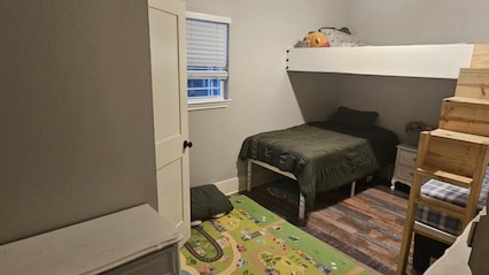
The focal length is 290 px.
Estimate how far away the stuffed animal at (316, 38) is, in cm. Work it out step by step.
Opposite edges: (303, 40), (328, 40)
Physical span: about 32.2 cm
Span in the image = 328 - 303 = 25 px
Depth = focal length * physical span / span in the image = 290 * 32.2 / 25 = 373.5 cm
